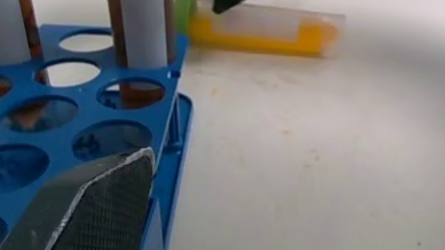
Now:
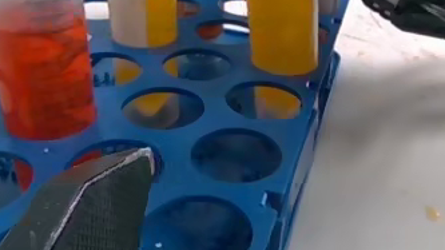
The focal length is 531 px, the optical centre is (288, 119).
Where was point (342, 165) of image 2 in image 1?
[204, 239]
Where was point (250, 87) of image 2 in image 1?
hidden
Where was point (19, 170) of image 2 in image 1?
out of view
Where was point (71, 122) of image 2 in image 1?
out of view
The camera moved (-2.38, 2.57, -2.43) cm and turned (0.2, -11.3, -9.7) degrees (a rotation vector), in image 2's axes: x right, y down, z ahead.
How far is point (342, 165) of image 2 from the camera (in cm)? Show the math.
In image 1: (204, 239)
Lens distortion: small
Without the rotation = (204, 239) rotated by (-0.2, 11.3, 9.7) degrees = (290, 232)
Shift in y = 232 - 165 = 67 px
Pixels from centre = 232 - 119 = 113 px
Depth = (focal length · move down - pixels from centre · move ahead) / shift = (531 · 2.57 - 113 · (-2.43)) / 67 = (1364.67 - (-274.59)) / 67 = 1639.26 / 67 = 24.5 cm
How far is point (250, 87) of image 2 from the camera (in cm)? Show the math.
In image 1: hidden, so can't triangulate
Estimated depth ≈ 21.0 cm
